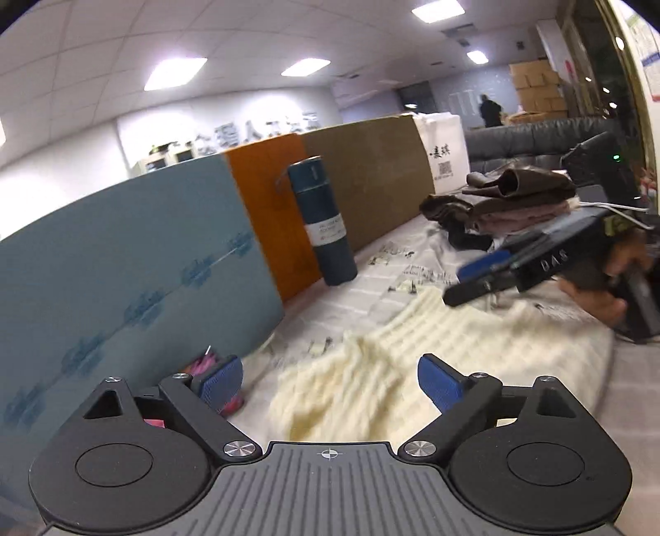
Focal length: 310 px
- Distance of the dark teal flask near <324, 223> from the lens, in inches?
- approximately 19.9in
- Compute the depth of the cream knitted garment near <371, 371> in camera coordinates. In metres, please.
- approximately 0.278m
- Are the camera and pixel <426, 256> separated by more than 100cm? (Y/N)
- N
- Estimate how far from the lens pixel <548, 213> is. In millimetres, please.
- approximately 430mm
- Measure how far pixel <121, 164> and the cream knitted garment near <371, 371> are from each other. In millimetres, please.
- approximately 4168mm
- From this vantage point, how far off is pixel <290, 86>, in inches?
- approximately 186.2in
